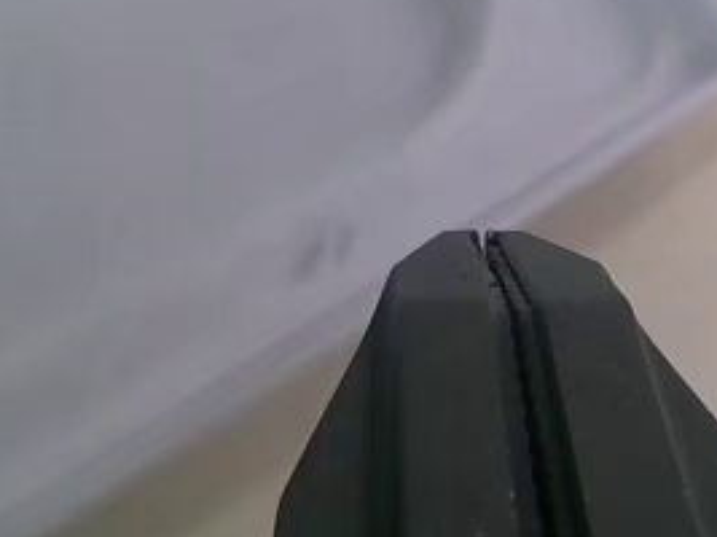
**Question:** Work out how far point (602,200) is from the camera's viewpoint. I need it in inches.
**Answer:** 6.4 inches

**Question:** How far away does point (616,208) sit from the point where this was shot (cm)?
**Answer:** 16.2 centimetres

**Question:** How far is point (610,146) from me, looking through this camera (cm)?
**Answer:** 16.5 centimetres

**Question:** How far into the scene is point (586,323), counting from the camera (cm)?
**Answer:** 7.5 centimetres

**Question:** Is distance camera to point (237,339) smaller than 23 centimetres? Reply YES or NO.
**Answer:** YES

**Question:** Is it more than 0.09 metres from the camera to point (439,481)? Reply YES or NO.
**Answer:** NO

